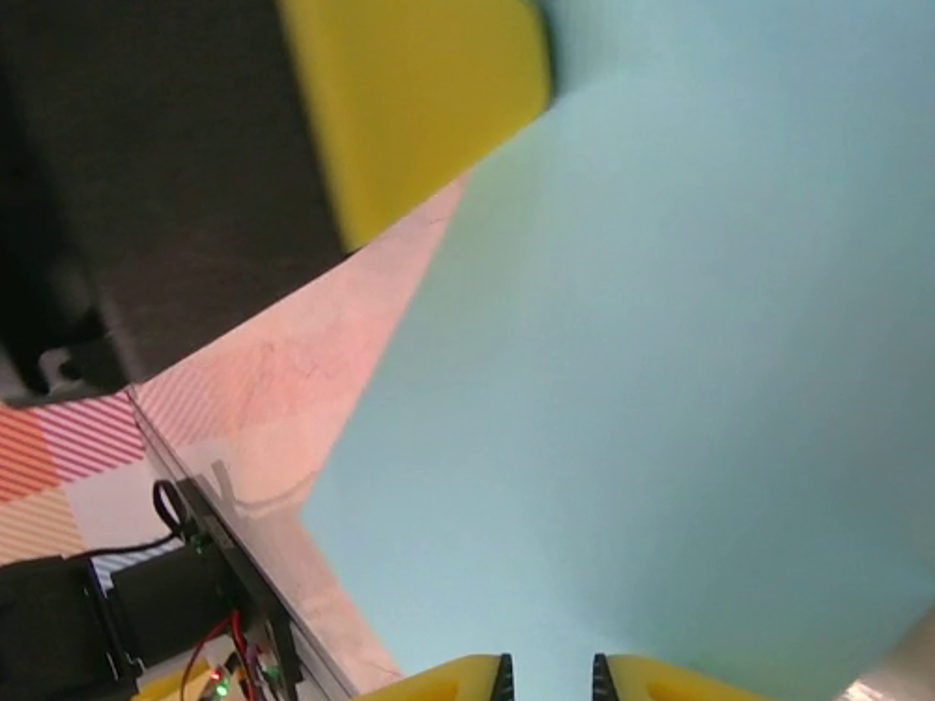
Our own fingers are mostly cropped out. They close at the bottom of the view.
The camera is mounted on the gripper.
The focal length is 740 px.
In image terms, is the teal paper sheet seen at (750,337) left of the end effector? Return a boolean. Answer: false
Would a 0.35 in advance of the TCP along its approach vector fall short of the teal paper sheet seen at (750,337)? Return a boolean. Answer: true
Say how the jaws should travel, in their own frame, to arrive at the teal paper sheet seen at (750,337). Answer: 1.0 in to the right; 1.6 in up; 0.8 in forward
